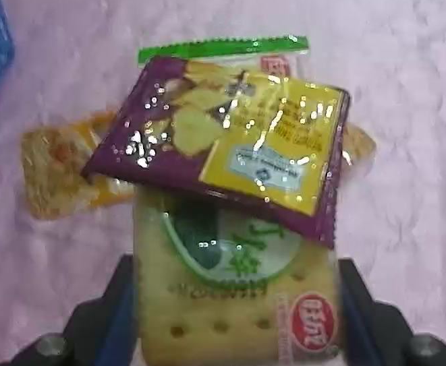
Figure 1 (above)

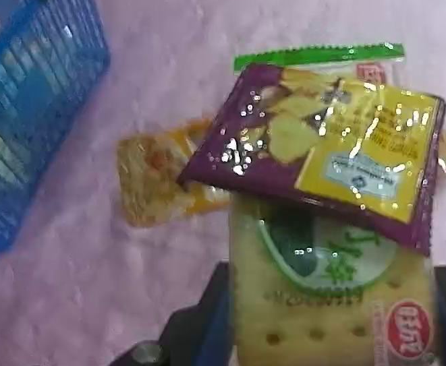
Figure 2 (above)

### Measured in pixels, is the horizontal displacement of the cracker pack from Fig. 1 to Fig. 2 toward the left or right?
right

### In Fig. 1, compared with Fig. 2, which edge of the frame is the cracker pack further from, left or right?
right

